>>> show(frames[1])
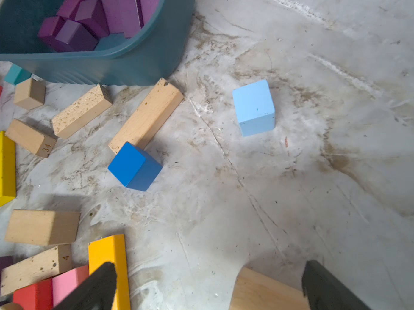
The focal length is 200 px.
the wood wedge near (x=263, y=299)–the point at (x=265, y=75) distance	17.4 centimetres
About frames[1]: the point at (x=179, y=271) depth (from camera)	17.0 centimetres
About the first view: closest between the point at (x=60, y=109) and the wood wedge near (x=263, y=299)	the wood wedge near (x=263, y=299)
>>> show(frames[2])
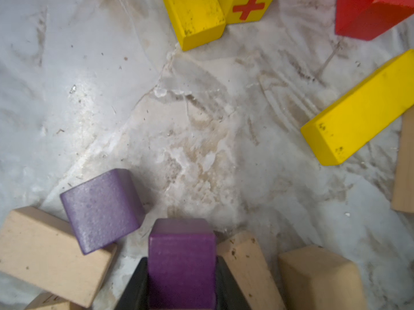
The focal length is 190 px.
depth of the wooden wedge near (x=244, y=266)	11.6 centimetres
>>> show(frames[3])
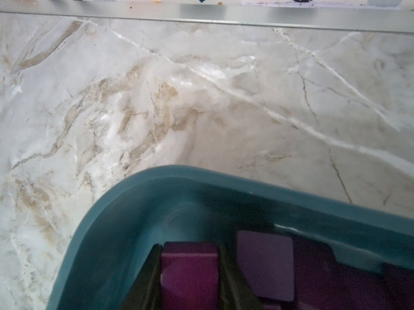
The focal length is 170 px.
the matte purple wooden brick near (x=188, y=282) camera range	8.2 centimetres
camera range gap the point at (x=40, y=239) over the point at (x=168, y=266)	5.6 centimetres
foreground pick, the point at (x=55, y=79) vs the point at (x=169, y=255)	the point at (x=169, y=255)
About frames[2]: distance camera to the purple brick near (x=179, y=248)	8.4 centimetres
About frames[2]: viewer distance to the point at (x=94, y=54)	12.0 centimetres
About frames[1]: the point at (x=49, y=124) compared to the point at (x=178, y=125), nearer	the point at (x=178, y=125)
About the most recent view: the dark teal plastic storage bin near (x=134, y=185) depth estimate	7.8 centimetres
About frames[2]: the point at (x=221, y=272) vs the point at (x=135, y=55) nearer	the point at (x=221, y=272)
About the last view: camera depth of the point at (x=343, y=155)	14.0 centimetres
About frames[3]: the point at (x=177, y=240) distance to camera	12.9 centimetres
